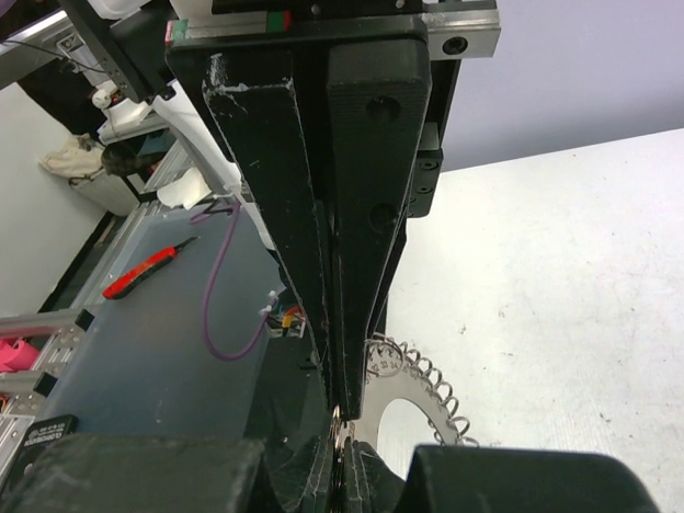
Depth to the spot at pixel (83,185), please. No need to be exact. Reply in plain English.

Close to 2289 millimetres.

How far away from the viewer does the spot at pixel (16,105) sit? No need to be exact. Reply in plain English.

About 2092 millimetres from the camera.

Tell me how far into the scene the spot at pixel (591,295) sits, measured from the camera. No need to be exact. Reply in plain English.

Close to 466 millimetres.

So how far is the spot at pixel (651,80) from the spot at pixel (265,430)? No need to be exact. Reply in plain English.

Straight line: 696 millimetres.

